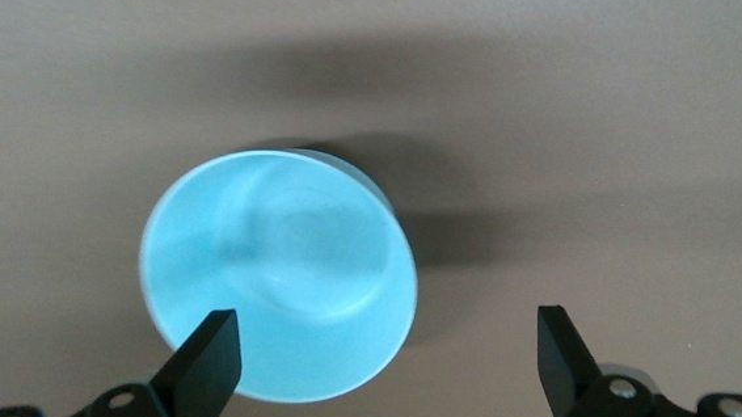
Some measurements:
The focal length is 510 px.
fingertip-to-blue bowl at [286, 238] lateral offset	left: 59 mm
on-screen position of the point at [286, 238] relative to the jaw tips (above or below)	above
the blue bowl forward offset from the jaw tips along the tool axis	99 mm
